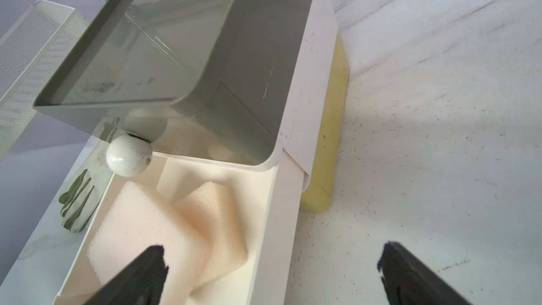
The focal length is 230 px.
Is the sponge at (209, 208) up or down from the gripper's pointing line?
It's down in the gripper's frame.
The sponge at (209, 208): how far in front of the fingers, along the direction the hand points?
Around 86 millimetres to go.
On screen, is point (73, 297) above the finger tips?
No.
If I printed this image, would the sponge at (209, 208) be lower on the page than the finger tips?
No.
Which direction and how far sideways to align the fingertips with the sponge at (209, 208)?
Roughly 54 millimetres left for the sponge at (209, 208).
